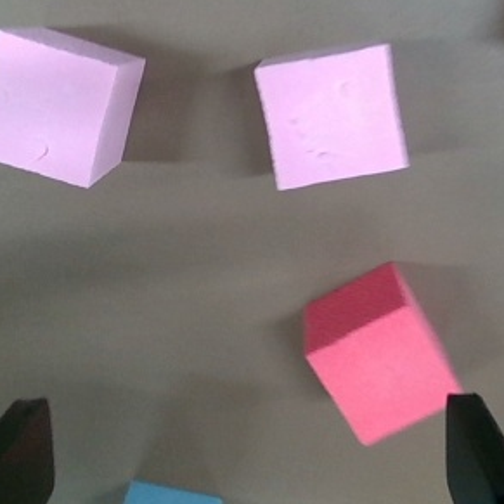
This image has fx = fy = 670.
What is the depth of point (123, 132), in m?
0.367
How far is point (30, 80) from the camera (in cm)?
31.6
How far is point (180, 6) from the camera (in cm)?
36.3
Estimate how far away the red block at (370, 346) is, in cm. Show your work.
Physical size ≈ 8.4 cm
Edge pixels: (339, 286), (412, 424)
Apparent size = √((412 - 339)² + (424 - 286)²) = 156 px
Distance from the camera = focal length × physical size / apparent size = 670 × 8.4 / 156 = 36.1 cm
